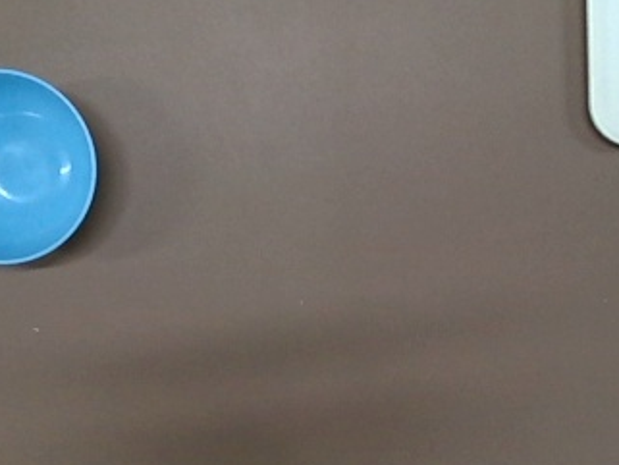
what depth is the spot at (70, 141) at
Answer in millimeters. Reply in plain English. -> Looking through the camera, the spot at (70, 141) is about 533 millimeters away.
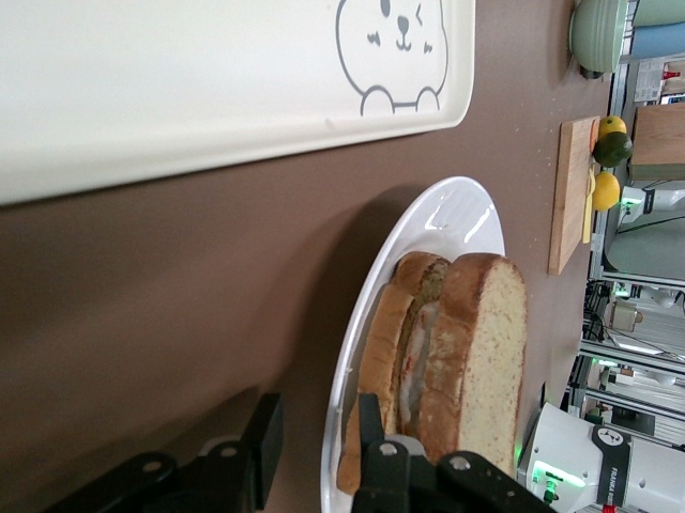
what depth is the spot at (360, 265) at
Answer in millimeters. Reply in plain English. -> Looking through the camera, the spot at (360, 265) is about 206 millimeters away.
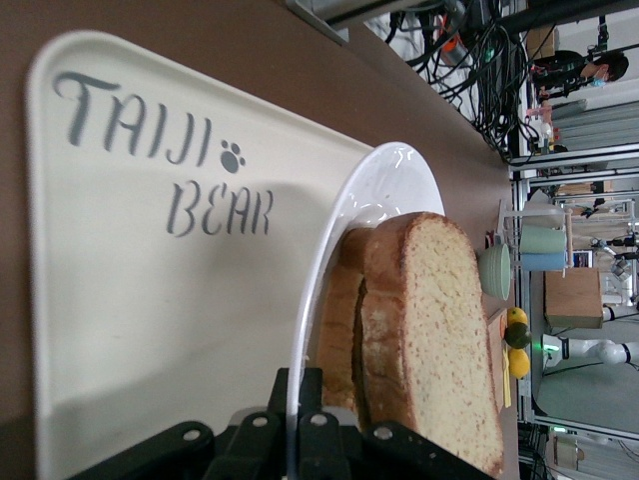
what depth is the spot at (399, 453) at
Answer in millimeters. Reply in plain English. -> Looking through the camera, the spot at (399, 453) is about 100 millimeters away.
